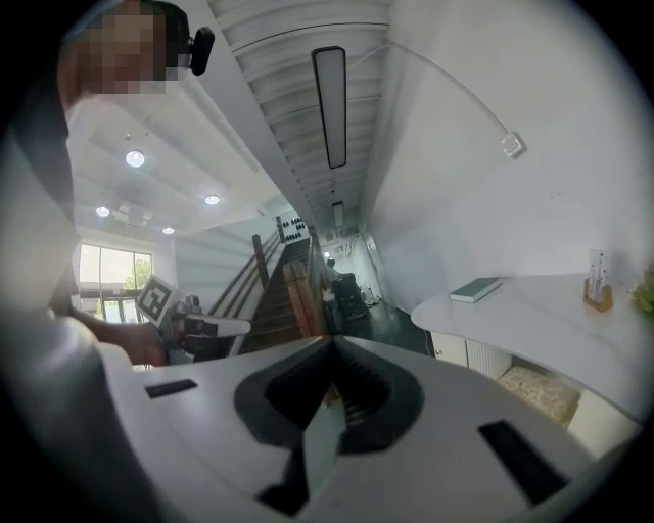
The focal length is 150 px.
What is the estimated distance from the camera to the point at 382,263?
10.632ft

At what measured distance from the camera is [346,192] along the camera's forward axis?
286.8 cm

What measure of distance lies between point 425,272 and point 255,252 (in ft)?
10.866

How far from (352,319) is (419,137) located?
10.935 feet

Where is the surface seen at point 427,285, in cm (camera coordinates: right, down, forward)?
(110.7, 30.8, 158.9)

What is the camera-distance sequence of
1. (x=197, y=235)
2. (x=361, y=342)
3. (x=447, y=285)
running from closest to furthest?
1. (x=361, y=342)
2. (x=447, y=285)
3. (x=197, y=235)

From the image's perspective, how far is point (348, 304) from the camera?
3342 millimetres

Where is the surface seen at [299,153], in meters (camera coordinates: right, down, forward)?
(-0.378, -1.274, 1.640)

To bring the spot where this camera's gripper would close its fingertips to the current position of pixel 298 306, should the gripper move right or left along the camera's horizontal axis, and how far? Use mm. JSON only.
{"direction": "left", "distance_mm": 256}

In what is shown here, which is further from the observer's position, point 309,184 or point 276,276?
point 276,276

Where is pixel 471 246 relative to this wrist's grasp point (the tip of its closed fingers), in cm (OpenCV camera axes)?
(93.9, -13.3, 70.7)

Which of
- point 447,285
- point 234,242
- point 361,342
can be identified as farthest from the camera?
point 234,242

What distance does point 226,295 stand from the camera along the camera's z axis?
208.7cm

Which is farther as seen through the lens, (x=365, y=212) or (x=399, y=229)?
(x=365, y=212)

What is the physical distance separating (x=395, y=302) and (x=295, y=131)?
3421 millimetres

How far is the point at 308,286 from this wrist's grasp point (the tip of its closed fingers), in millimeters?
1154

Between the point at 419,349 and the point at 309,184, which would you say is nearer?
the point at 419,349

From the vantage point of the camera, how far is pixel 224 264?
2.296 meters

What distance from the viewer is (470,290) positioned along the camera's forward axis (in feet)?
2.030

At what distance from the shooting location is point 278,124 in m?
1.173

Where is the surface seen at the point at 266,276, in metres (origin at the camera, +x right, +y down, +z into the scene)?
(-1.510, 0.411, 3.419)

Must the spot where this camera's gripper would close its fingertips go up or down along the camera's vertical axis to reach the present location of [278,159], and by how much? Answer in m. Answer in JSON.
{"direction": "up", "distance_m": 1.102}

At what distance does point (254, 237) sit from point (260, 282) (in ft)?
3.806

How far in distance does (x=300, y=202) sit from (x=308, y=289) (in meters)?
1.713

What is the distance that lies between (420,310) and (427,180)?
3.292 ft

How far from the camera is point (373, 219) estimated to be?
289.2cm

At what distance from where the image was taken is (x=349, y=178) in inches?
95.81
